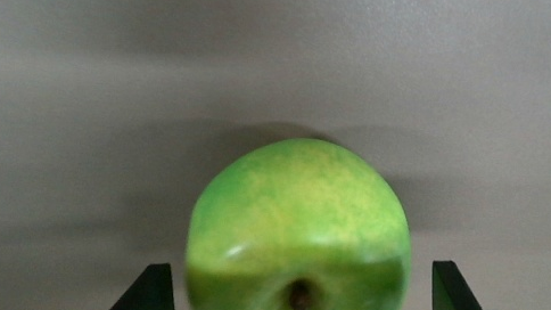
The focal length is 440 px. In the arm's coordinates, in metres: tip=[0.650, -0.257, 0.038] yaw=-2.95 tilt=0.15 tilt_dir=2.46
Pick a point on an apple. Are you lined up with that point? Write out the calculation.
Apple: pixel (297, 250)
Where the gripper would land: (302, 270)
Error right in the picture ≈ -0.002 m
Error up in the picture ≈ 0.023 m
Picture right, in the arm's axes = (cos(yaw), sin(yaw)) = (cos(-2.95), sin(-2.95)) = (-0.982, -0.190)
Picture up, in the arm's axes = (-sin(yaw), cos(yaw)) = (0.190, -0.982)
Move = error right * picture right + error up * picture up = -0.002 * (-0.982, -0.190) + 0.023 * (0.190, -0.982) = (0.006, -0.022) m
Target = tip + move = (0.650, -0.257) + (0.006, -0.022) = (0.656, -0.279) m
Length of the move = sqrt(0.006^2 + (-0.022)^2) = 0.023 m
Lined up (within 0.02 m)? 0.023 >= 0.02, so no
